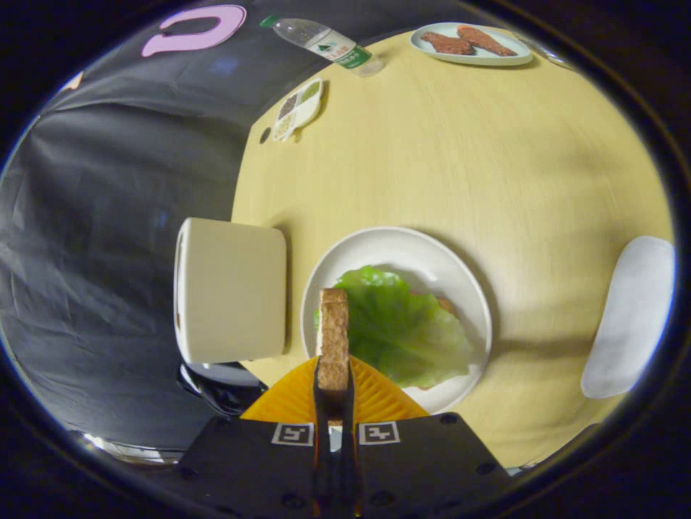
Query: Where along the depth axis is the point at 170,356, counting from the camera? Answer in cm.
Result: 69.9 cm
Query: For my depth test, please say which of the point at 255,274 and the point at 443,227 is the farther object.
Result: The point at 255,274
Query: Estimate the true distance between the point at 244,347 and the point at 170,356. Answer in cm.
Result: 77.7 cm
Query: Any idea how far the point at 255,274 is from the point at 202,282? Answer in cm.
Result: 8.0 cm
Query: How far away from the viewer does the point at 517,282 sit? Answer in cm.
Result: 15.6 cm
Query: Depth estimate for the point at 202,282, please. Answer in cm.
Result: 25.6 cm
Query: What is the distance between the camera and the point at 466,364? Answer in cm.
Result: 15.4 cm
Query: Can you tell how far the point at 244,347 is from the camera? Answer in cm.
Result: 29.1 cm
